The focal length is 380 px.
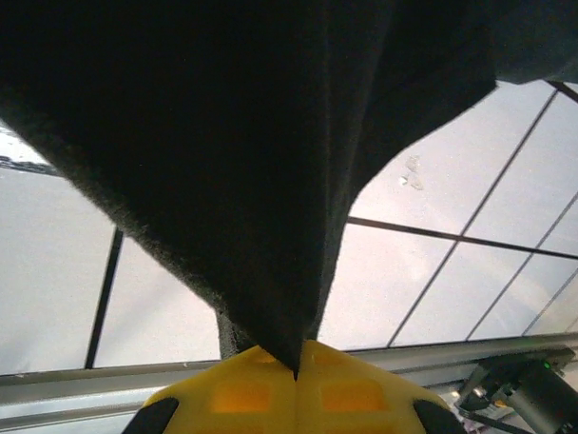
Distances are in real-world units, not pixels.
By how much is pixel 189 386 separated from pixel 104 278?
10.2cm

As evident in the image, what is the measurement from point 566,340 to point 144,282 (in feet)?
1.640

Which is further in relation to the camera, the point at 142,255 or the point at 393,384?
the point at 142,255

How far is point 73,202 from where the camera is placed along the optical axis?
0.131 m

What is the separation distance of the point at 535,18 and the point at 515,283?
22.5cm

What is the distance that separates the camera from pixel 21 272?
0.447ft

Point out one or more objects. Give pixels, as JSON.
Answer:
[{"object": "black t-shirt", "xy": [222, 133]}]

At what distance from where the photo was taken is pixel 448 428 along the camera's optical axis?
5.6 centimetres

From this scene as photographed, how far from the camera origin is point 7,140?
0.370 feet

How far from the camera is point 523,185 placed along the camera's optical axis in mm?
238

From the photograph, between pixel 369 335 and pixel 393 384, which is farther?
pixel 369 335

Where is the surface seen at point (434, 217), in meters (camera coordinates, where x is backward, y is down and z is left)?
(-0.218, 0.000, -0.084)

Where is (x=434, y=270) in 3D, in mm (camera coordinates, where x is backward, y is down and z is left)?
(-249, 36, -97)

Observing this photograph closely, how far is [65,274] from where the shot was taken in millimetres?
143

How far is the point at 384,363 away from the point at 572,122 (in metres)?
0.199

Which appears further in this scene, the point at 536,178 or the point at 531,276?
the point at 531,276

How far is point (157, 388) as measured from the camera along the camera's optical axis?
19.2 cm

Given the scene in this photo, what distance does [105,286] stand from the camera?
0.153 metres
